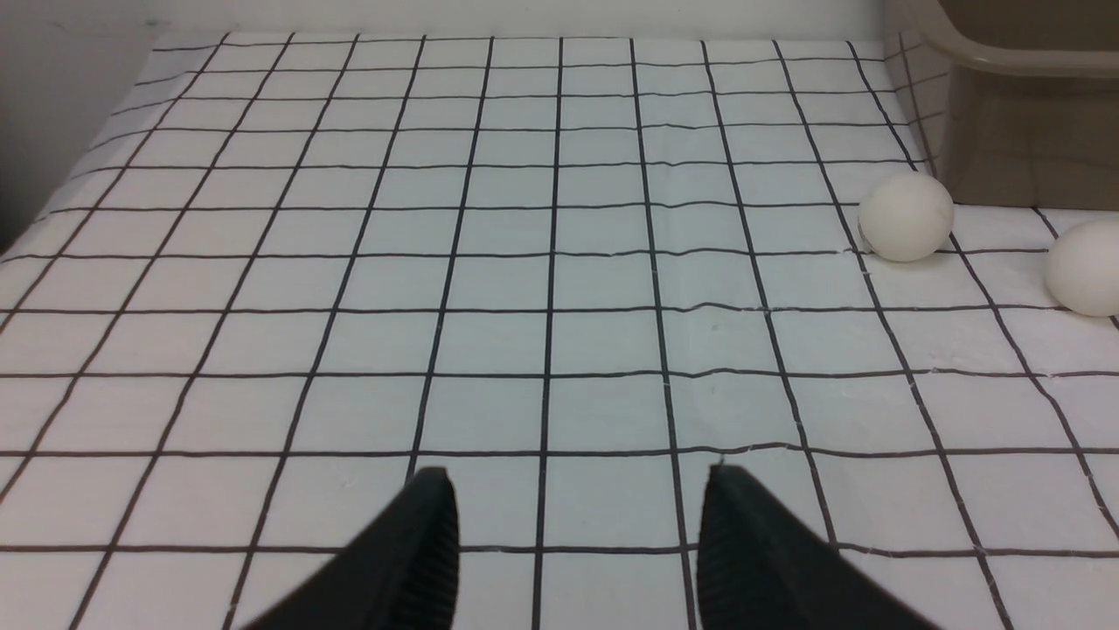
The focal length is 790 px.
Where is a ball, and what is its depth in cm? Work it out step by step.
Pixel: (907, 208)
Edge pixels: (875, 186), (937, 248)
Apparent size = √((937 − 875)² + (248 − 186)²) = 88 px
Actual size ≈ 3.9 cm
Depth = focal length × actual size ÷ apparent size = 790 × 3.9 ÷ 88 = 35.0 cm
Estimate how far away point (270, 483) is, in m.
0.284
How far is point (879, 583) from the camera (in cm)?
25.3
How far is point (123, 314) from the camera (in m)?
0.351
